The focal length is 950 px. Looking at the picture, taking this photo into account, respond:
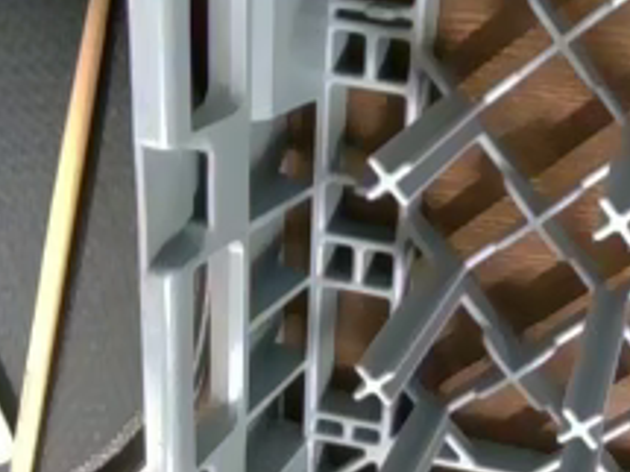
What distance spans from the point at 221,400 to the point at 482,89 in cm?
12.3

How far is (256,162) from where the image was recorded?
279 millimetres

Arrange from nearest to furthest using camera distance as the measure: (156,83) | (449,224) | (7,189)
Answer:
1. (156,83)
2. (449,224)
3. (7,189)

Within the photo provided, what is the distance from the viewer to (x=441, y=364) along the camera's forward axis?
13.19 inches

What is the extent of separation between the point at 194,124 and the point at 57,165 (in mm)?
138

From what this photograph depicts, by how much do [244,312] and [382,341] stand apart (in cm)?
4.9

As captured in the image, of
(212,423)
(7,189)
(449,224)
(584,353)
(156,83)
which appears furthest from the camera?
(7,189)

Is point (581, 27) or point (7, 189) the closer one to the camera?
point (581, 27)

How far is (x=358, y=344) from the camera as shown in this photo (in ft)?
1.111

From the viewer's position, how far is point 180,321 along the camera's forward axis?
0.818ft

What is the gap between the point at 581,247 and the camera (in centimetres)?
30.2

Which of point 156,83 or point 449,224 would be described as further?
point 449,224

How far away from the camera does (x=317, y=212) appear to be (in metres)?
0.316

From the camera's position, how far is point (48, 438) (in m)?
0.411

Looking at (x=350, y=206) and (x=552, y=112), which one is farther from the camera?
(x=350, y=206)

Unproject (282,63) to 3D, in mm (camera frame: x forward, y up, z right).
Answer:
(272, 47, -7)

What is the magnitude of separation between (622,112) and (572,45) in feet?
0.082

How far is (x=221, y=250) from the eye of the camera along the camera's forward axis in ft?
0.892

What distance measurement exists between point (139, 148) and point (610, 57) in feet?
0.460

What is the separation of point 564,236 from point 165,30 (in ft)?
0.464

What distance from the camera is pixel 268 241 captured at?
0.305m

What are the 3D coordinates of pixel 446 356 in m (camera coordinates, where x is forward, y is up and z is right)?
(0.333, -0.042, 0.047)

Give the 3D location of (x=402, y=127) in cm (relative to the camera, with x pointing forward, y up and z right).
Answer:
(30.8, 3.4, 2.9)
